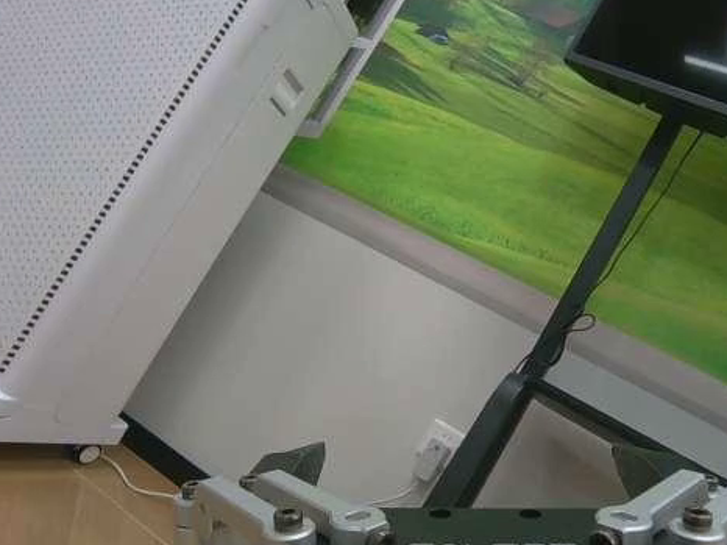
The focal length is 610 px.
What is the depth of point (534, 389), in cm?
98.9
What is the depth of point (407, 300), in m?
1.359
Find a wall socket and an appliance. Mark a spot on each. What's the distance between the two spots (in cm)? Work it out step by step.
Wall socket: at (439, 444), depth ≈ 124.0 cm
Appliance: at (138, 77), depth ≈ 102.8 cm
Offset in the image plane ≈ 83.9 cm
Depth offset = 124.0 - 102.8 = 21.2 cm
Total distance = √(offset in the image plane² + depth offset²) = √(83.9² + 21.2²) = 86.5 cm
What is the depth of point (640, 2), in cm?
113.3
